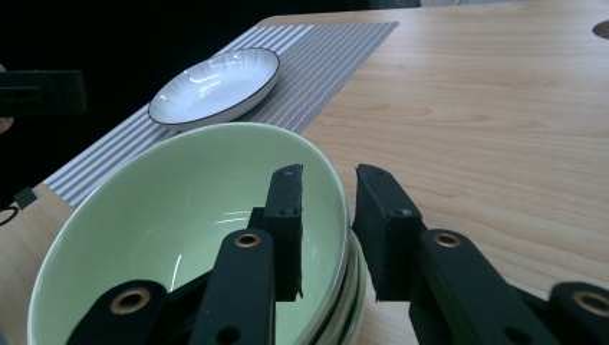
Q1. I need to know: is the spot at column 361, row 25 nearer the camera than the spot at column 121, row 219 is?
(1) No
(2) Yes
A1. (1)

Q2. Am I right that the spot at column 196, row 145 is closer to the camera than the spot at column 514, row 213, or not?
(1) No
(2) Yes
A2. (2)

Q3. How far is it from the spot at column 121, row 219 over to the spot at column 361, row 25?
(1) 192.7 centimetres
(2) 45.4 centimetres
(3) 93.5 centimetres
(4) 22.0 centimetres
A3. (2)

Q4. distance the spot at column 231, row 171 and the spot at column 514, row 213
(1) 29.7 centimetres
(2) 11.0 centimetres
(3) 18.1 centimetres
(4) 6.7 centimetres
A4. (3)

